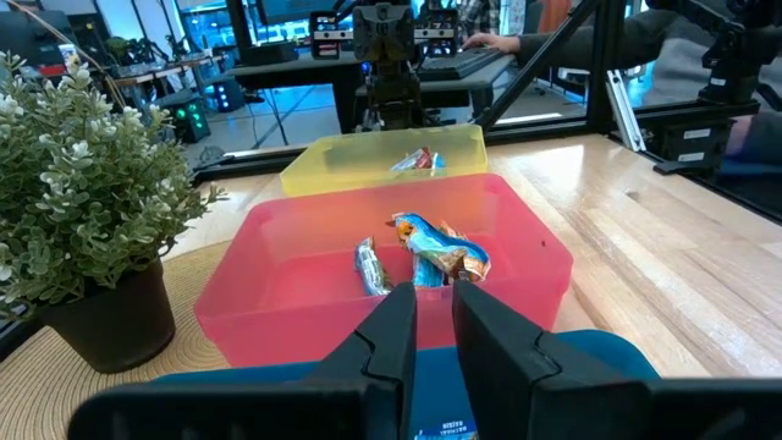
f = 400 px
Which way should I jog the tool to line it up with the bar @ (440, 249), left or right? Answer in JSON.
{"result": "right"}
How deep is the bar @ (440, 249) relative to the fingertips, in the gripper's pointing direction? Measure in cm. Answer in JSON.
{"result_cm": 18.9}
